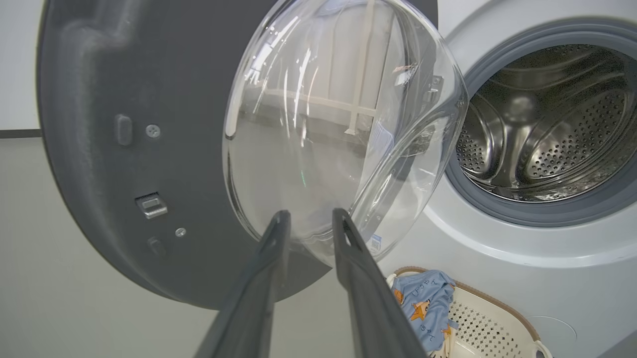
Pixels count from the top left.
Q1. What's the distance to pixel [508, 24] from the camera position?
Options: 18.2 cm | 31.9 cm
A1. 31.9 cm

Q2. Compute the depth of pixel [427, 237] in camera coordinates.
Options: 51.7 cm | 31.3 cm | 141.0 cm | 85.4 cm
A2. 51.7 cm

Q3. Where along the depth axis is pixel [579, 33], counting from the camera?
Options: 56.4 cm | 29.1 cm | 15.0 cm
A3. 29.1 cm

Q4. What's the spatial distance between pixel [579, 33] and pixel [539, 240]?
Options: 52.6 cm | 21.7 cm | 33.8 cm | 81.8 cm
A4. 33.8 cm

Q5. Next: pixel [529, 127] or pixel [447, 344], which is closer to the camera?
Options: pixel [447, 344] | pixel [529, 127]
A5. pixel [447, 344]

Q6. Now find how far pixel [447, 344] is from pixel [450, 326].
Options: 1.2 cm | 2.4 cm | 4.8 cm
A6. 4.8 cm

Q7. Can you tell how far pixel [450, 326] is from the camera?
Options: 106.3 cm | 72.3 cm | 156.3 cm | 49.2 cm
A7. 49.2 cm

